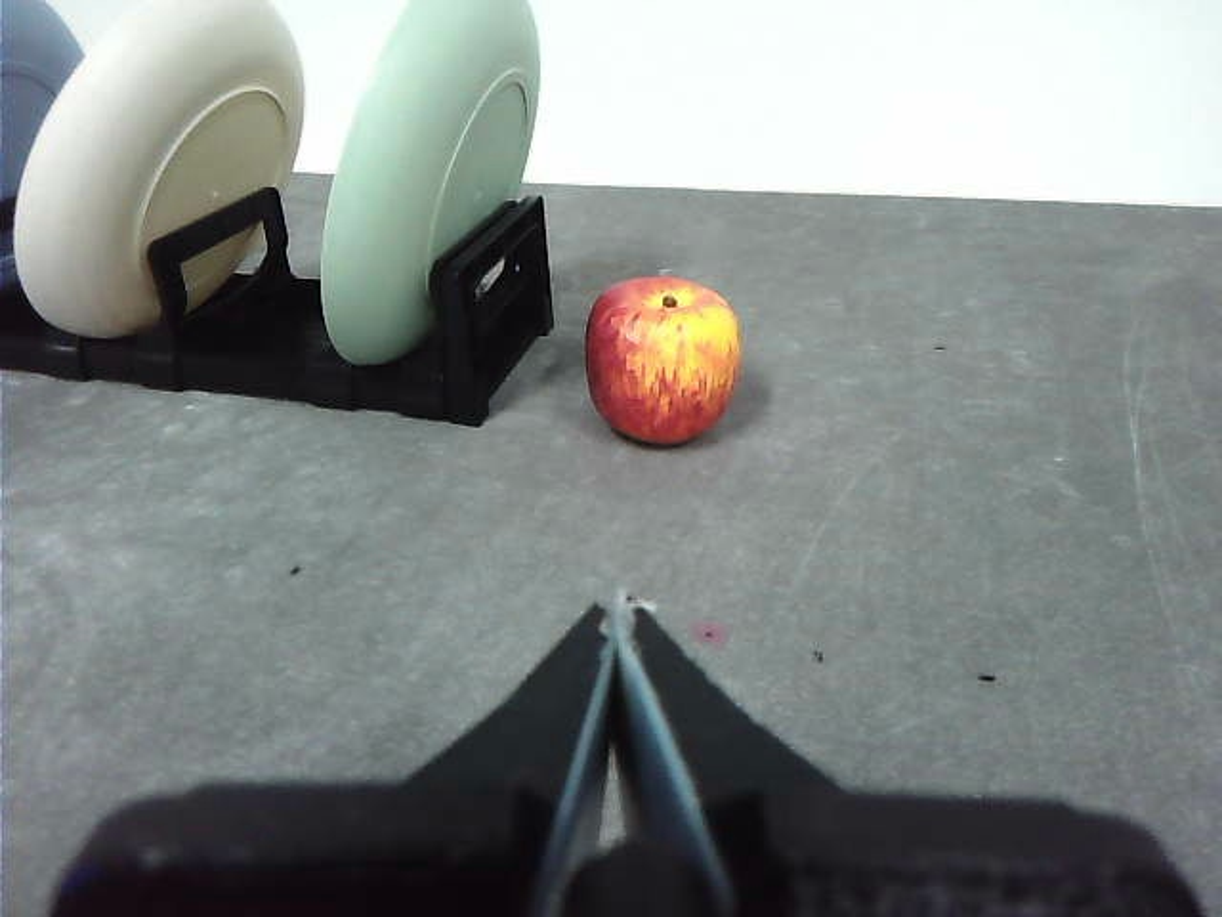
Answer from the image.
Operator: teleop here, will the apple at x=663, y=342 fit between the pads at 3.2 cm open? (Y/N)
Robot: N
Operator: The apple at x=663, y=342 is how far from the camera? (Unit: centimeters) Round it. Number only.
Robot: 36
